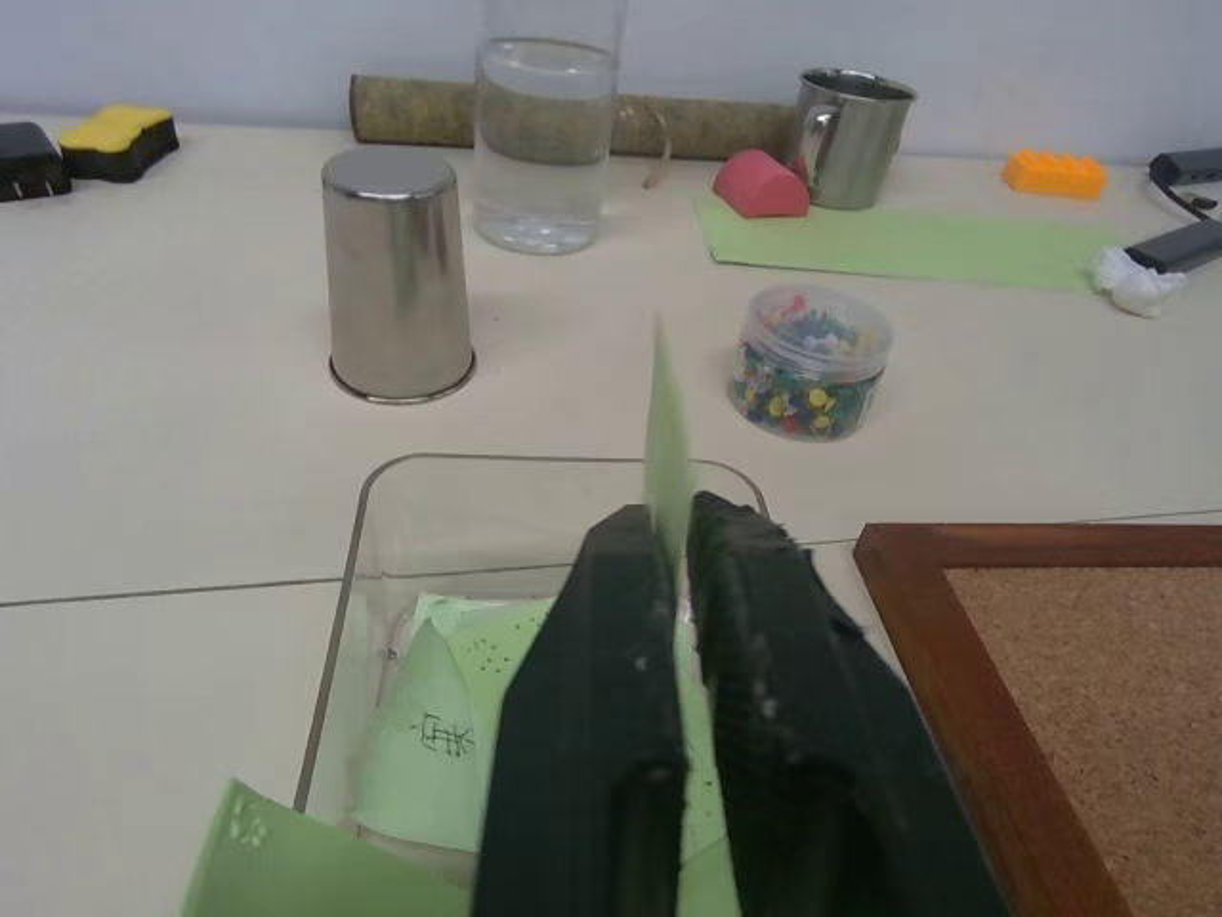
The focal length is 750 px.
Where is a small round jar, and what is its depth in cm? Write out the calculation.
Pixel: (812, 362)
Endpoints: (739, 343), (877, 383)
Size in pixels = √((877 - 739)² + (383 - 343)²) = 144 px
Real size ≈ 5.9 cm
Depth = focal length × real size / size in pixels = 750 × 5.9 / 144 = 30.7 cm
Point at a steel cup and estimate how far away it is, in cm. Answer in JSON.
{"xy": [396, 274], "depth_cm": 27.7}
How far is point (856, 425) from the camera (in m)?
0.316
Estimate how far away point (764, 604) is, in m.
0.068
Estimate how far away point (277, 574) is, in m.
0.231
